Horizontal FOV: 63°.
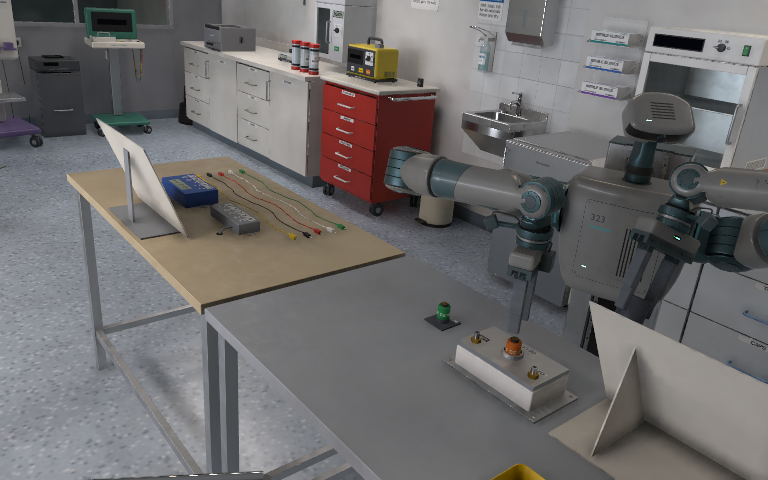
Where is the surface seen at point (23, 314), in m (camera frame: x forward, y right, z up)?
(3.020, -1.730, -0.357)

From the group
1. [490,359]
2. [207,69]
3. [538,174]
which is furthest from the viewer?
[207,69]

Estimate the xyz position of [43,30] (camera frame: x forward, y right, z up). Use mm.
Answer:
(6119, -3310, 2036)

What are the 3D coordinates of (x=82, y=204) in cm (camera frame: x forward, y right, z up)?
(237.4, -113.7, 13.4)

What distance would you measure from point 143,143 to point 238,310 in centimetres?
511.4

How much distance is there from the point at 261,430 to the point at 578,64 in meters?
2.752

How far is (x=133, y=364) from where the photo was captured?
8.892ft

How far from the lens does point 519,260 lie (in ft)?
3.772

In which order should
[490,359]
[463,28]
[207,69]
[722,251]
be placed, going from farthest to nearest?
[207,69] > [463,28] > [722,251] > [490,359]

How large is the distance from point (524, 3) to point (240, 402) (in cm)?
282.8

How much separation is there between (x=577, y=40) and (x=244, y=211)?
8.418 ft

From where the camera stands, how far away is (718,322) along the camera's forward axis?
8.829 feet

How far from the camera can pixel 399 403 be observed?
3.971 feet

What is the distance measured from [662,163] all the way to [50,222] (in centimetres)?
380.7

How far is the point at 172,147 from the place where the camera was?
6.028m

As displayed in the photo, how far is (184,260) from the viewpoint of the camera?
1.731 metres

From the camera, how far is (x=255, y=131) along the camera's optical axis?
5.627 meters

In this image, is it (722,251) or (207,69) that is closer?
(722,251)

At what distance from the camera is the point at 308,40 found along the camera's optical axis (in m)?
5.900

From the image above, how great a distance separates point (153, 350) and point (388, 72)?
2663 mm

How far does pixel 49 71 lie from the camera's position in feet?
19.147

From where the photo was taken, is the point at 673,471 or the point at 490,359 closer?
the point at 673,471
